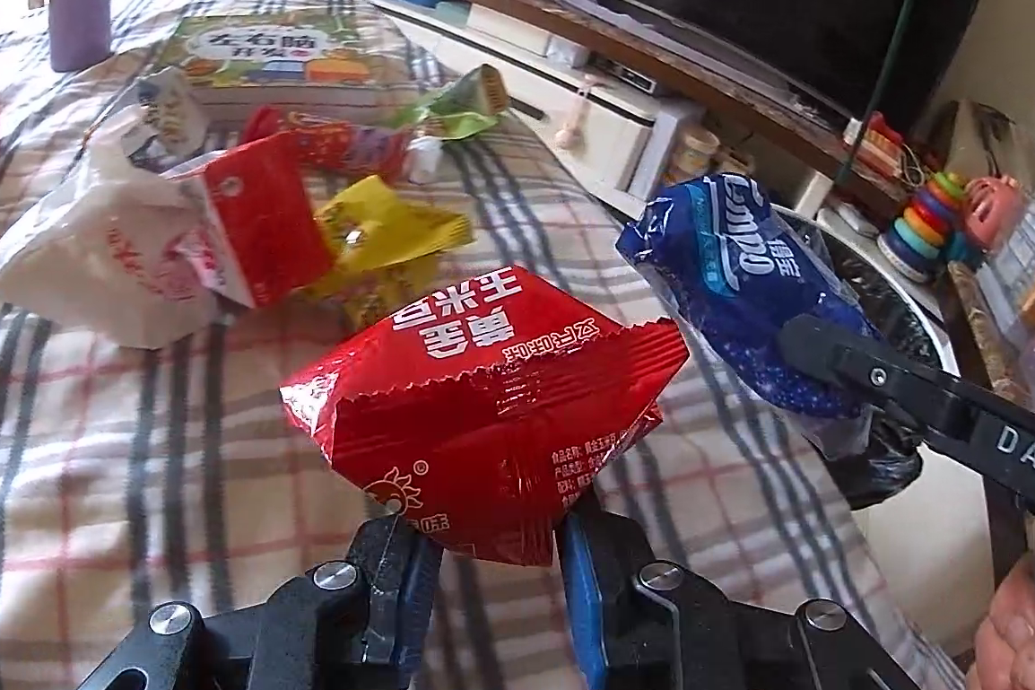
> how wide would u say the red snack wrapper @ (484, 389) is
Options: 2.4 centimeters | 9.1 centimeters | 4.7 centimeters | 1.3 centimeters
4.7 centimeters
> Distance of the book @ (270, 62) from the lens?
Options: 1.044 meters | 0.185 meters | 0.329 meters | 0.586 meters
0.329 meters
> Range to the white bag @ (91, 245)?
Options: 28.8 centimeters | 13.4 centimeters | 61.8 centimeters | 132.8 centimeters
13.4 centimeters
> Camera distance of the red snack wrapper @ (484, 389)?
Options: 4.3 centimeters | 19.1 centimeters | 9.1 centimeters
9.1 centimeters
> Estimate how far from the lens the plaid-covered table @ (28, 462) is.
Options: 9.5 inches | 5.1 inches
5.1 inches
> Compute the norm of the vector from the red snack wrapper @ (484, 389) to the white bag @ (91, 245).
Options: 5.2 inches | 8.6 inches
5.2 inches
